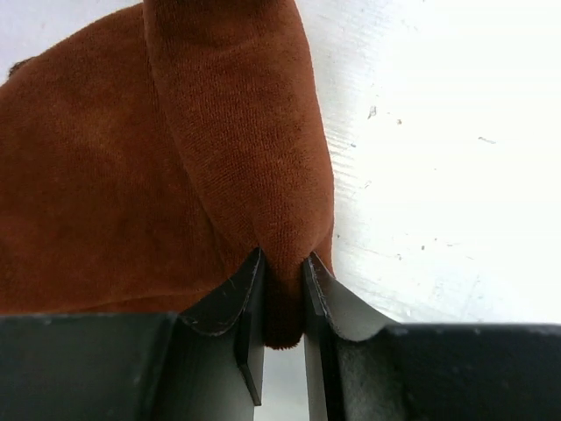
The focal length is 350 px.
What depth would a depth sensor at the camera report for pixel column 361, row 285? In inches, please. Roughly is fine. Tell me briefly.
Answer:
Around 7 in.
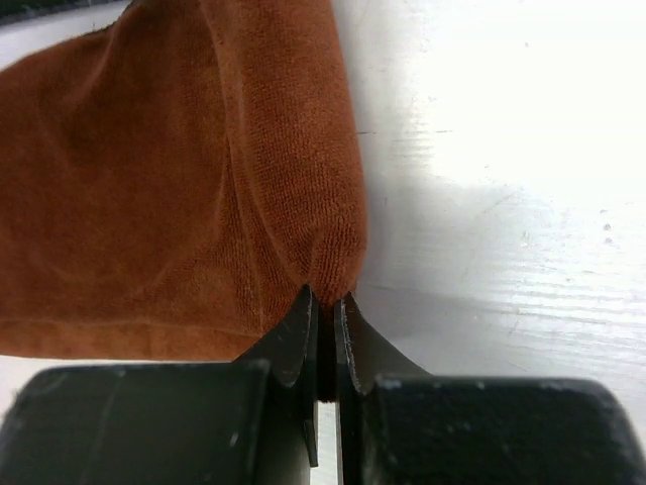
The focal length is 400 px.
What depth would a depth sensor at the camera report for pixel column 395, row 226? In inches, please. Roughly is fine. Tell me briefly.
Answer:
Around 6 in.
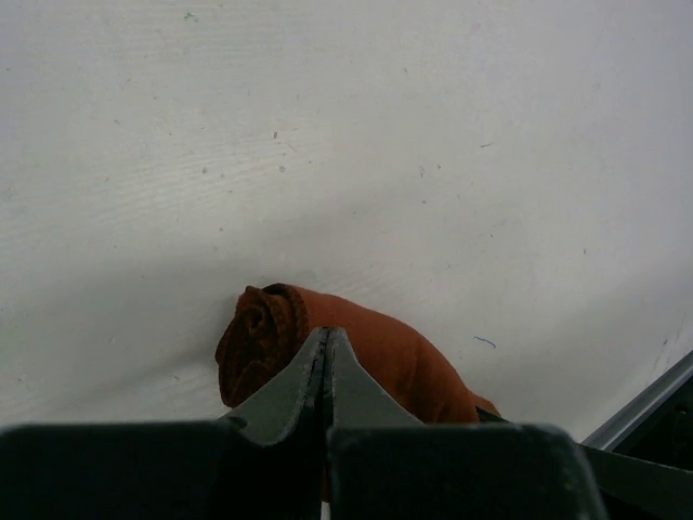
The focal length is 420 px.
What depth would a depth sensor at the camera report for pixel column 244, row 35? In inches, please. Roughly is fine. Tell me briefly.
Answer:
Around 9 in.
